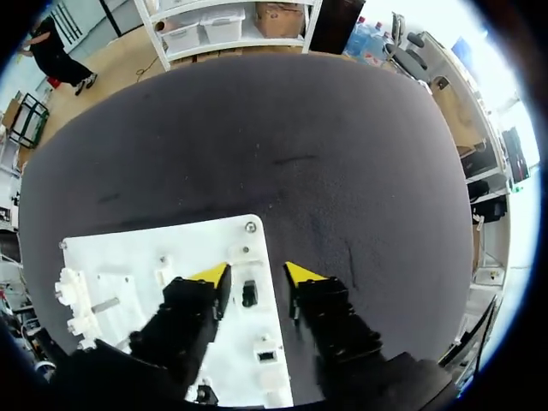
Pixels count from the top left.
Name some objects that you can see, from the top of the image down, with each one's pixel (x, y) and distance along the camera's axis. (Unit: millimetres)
1. cardboard box: [238, 51], 968 mm
2. cardboard box: [201, 57], 956 mm
3. cardboard box: [188, 60], 952 mm

